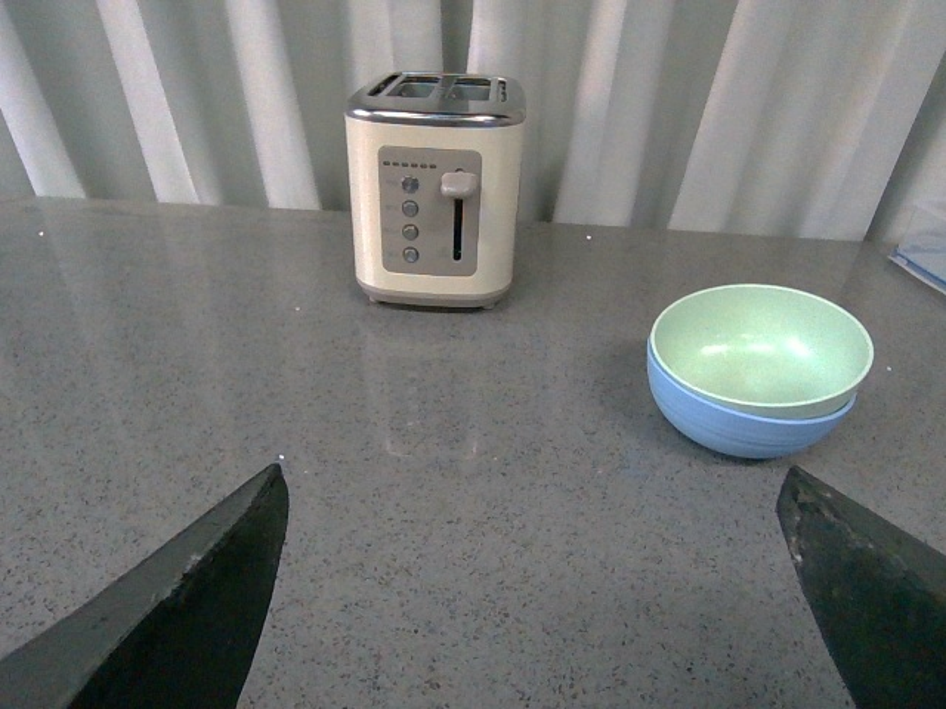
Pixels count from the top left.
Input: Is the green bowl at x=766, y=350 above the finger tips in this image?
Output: Yes
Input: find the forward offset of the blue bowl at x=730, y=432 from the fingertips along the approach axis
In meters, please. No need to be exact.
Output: About 0.22 m
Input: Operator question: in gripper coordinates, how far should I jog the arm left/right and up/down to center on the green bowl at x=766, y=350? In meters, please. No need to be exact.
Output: Right 0.22 m / down 0.15 m
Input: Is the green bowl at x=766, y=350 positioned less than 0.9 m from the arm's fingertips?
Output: Yes
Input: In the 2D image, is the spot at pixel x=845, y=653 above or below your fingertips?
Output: Below
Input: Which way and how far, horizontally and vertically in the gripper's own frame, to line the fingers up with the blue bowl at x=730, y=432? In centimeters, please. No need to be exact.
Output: Right 15 cm / down 15 cm
